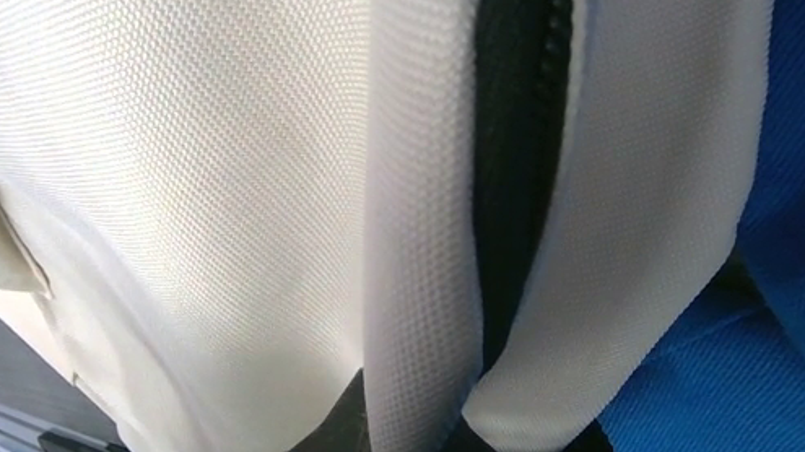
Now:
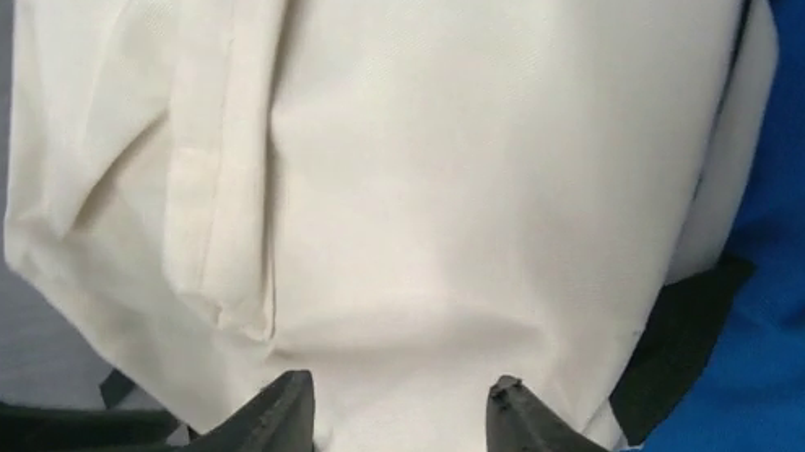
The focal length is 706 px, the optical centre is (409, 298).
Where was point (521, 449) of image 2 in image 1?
on the gripper
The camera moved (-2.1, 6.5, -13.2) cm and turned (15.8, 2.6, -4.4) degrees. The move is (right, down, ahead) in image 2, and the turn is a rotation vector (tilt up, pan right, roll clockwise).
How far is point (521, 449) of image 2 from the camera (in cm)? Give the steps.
Match in image 1: it moves with the camera, so can't triangulate
Estimated depth ≈ 9.9 cm
